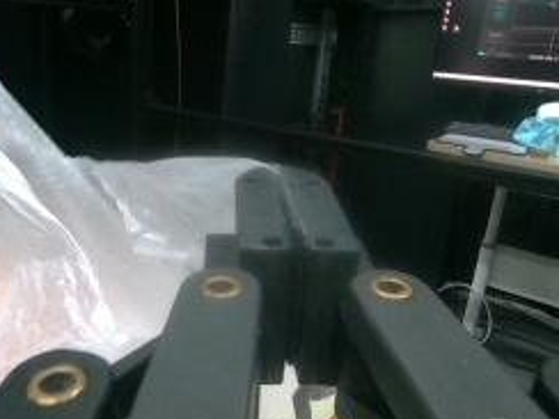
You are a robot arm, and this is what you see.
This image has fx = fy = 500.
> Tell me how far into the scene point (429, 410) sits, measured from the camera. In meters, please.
0.05
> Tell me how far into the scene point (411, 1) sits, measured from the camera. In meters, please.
1.83
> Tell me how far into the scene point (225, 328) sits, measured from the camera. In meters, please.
0.06
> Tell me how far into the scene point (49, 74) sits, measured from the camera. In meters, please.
1.35
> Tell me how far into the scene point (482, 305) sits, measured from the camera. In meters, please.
1.64
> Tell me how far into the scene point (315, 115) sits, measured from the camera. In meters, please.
2.03
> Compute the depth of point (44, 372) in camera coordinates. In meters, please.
0.06
